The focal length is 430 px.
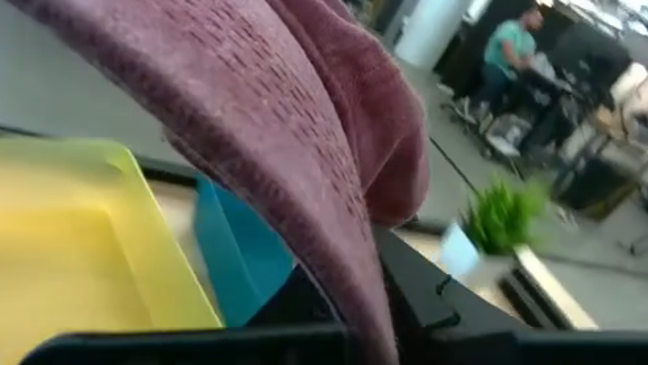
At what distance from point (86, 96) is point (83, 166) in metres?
1.841

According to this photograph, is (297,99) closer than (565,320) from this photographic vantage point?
Yes

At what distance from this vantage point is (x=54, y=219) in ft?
1.230

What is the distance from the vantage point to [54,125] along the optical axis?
1.704m

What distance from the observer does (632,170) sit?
3.613m

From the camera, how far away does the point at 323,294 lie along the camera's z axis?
0.067 meters

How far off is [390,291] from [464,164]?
348.4 centimetres

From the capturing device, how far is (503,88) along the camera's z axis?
3.862 meters

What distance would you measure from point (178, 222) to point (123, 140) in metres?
1.573

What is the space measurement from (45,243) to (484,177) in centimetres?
332.5

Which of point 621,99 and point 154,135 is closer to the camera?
point 154,135

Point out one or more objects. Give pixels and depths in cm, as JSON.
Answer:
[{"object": "person", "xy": [511, 45], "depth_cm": 371.5}]

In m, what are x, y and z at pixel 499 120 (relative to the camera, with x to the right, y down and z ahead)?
(1.637, -0.579, 3.949)

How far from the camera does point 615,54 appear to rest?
3.424 meters

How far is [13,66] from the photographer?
74.54 inches

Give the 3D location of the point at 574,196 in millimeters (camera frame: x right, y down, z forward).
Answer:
(2177, 124, 3686)

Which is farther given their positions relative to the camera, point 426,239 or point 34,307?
point 426,239

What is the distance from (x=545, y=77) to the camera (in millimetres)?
3621
